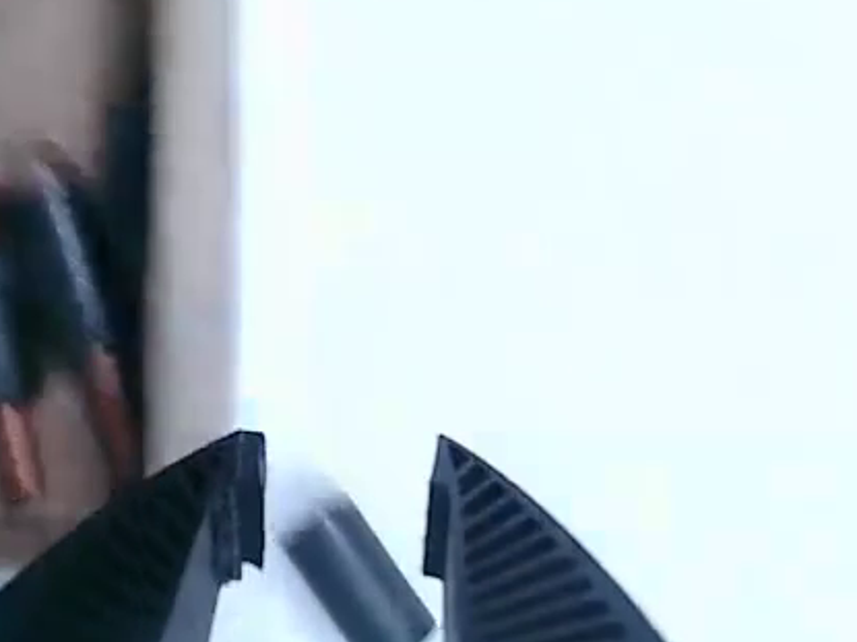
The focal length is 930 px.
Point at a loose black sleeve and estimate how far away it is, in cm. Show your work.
Location: (354, 593)
Edges: (322, 605), (390, 558)
Apparent size = sqrt((390 - 322)^2 + (605 - 558)^2) = 83 px
Actual size: about 1.7 cm
Distance from the camera = focal length * actual size / apparent size = 930 * 1.7 / 83 = 19.0 cm
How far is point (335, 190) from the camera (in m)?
0.21
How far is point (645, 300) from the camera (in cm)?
20.1
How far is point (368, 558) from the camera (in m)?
0.19
